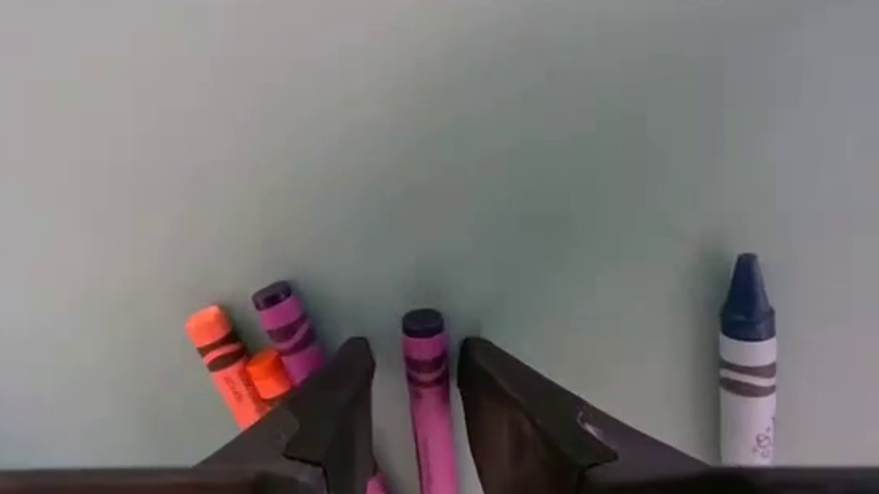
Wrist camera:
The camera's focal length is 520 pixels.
Should the gripper move up or down in the image if it needs to get away from the blue crayon located at (749, 358)? Down
As seen from the wrist camera, should the blue crayon located at (749, 358) be pushed left or right so that it lines up with the gripper? Left
In relation to the orange crayon located at (222, 366), is the purple crayon located at (427, 414) right or left in the image? Right
